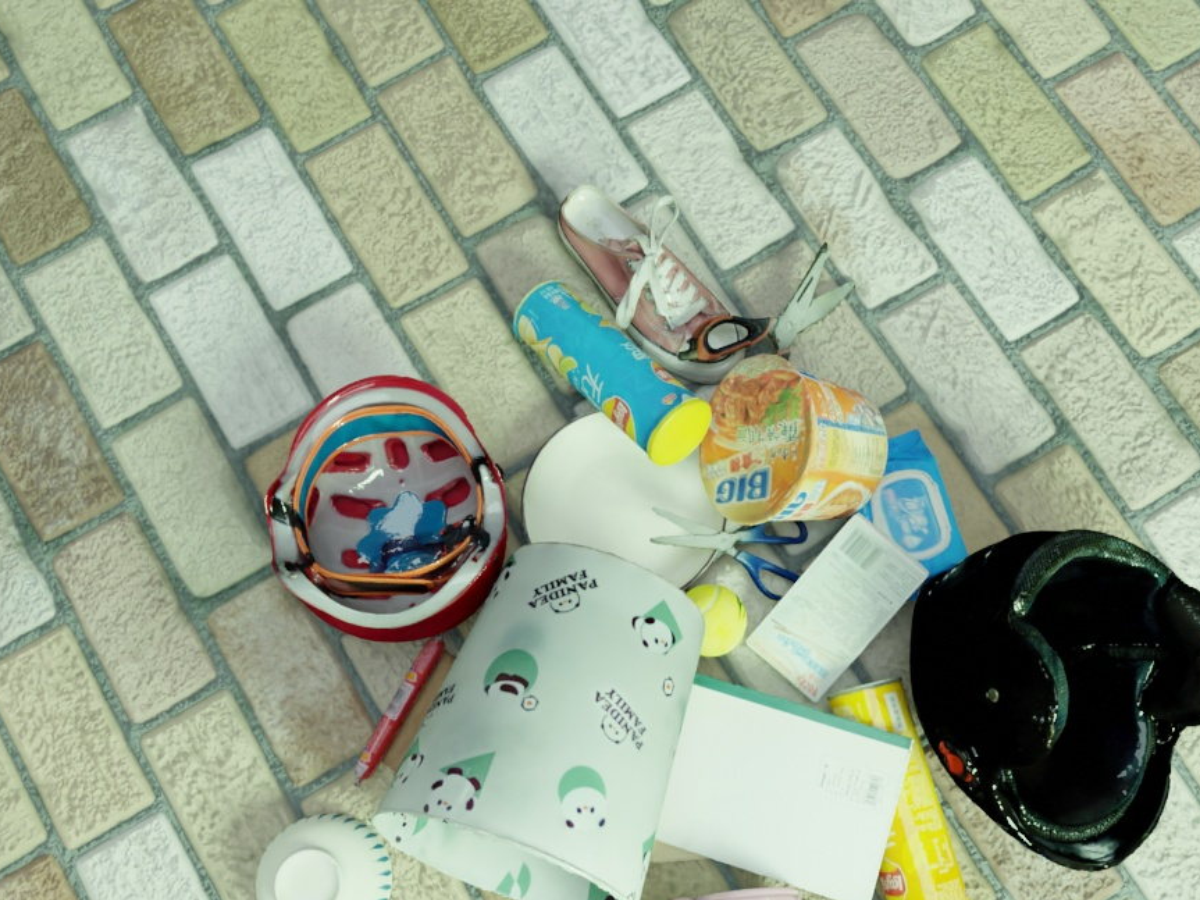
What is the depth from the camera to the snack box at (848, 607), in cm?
114.7
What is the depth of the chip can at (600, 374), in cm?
117.7
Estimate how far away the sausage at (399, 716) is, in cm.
114.4
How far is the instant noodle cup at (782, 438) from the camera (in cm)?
114.5
